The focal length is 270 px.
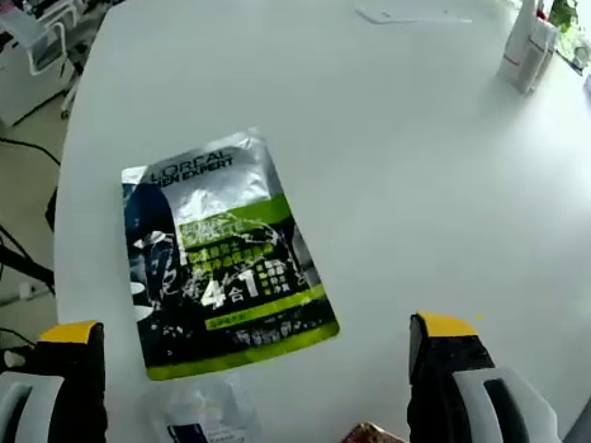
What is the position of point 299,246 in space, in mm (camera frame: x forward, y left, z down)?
(164, -3, 15)

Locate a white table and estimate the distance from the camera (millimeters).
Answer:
(444, 146), 202 millimeters

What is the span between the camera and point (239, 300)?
0.15 metres

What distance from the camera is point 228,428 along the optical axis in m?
0.12

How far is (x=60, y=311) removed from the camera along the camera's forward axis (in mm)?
137

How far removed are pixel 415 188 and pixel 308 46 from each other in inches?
8.17

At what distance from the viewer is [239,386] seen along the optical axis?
13.0cm

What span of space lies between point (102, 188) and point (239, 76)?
171 mm

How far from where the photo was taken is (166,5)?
37.4 centimetres

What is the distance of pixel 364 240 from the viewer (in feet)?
0.55

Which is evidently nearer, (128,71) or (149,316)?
(149,316)

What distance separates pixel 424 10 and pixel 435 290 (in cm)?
50.8

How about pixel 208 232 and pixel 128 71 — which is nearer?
pixel 208 232

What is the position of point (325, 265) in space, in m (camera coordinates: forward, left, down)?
(0.161, -0.018, 0.027)

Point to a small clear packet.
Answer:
(202, 432)

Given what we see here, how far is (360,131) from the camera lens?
0.21 metres

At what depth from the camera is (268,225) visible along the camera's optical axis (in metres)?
0.17

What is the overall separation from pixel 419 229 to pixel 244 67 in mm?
228

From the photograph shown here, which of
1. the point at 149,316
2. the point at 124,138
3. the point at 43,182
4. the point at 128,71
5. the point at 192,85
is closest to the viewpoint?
the point at 149,316
